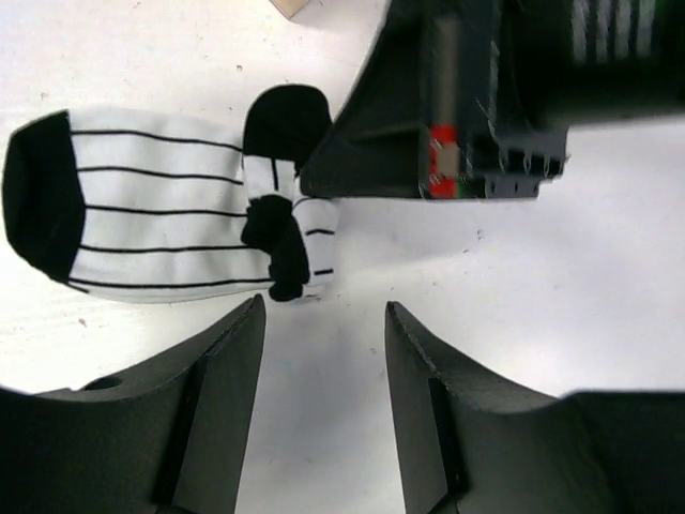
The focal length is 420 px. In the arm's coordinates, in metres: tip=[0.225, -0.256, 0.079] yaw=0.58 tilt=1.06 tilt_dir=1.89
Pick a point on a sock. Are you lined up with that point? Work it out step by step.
Sock: pixel (124, 202)
Where the gripper would land if lowered vertically: (272, 309)
Gap right in the picture ~ -0.070 m
Gap up in the picture ~ 0.046 m
Picture right, in the arm's axes = (cos(yaw), sin(yaw)) = (cos(0.58), sin(0.58)) = (0.836, 0.548)
Picture up, in the arm's axes = (-sin(yaw), cos(yaw)) = (-0.548, 0.836)
Move = gap right * picture right + gap up * picture up = -0.070 * (0.836, 0.548) + 0.046 * (-0.548, 0.836) = (-0.084, 0.000) m
Goal = tip + move = (0.225, -0.256) + (-0.084, 0.000) = (0.141, -0.256) m
Distance to move = sqrt((-0.084)**2 + 0.000**2) = 0.084 m
Lined up (within 0.02 m)? 0.084 >= 0.02, so no
